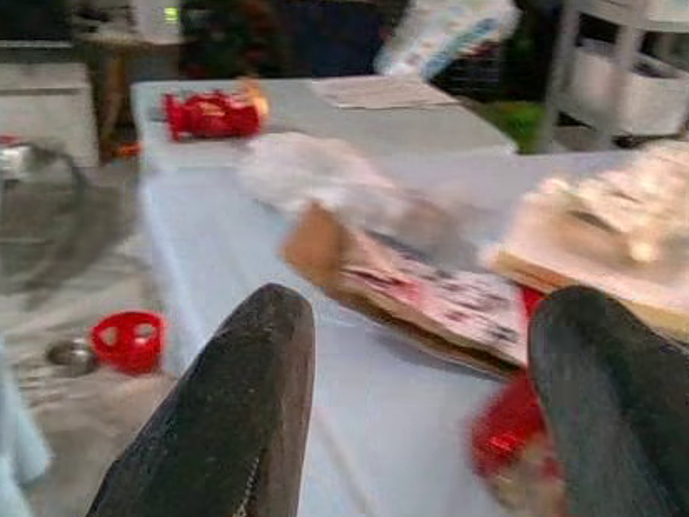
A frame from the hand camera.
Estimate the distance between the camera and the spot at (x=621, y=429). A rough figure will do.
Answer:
Around 69 mm
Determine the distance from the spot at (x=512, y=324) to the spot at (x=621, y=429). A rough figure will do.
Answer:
Around 250 mm
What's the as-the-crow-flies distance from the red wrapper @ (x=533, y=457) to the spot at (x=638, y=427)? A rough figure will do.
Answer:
Around 183 mm
